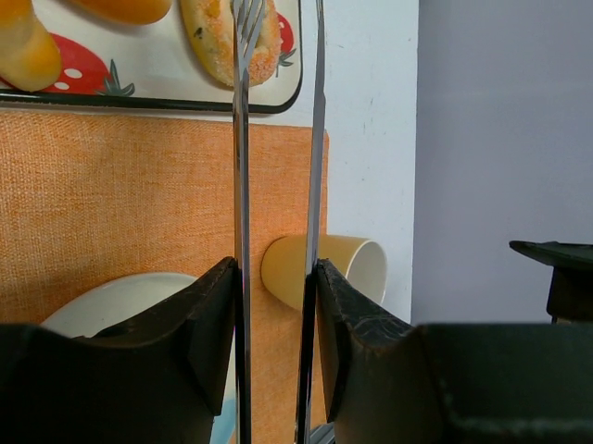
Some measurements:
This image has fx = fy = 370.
Sideways distance, fingertips to the golden-tan bagel near (207,18)?
left: 5.4 cm

Teleop check — nudging the hand 30 cm forward, would it still be short of the golden-tan bagel near (207,18)?
no

Work out how far the gripper fingertips are from the yellow cup.
about 19.3 cm

